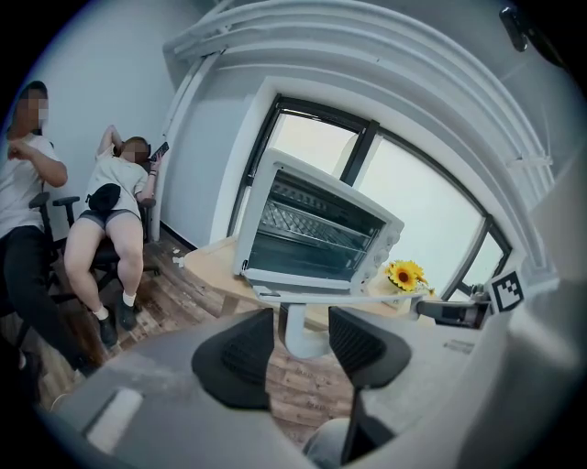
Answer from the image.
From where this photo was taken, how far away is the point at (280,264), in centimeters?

34.3 centimeters

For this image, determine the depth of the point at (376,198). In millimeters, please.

1073 millimeters

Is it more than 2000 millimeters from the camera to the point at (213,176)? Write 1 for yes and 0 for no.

0

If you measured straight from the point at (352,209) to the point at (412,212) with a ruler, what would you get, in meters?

1.141 meters

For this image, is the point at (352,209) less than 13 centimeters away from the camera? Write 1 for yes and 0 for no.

0

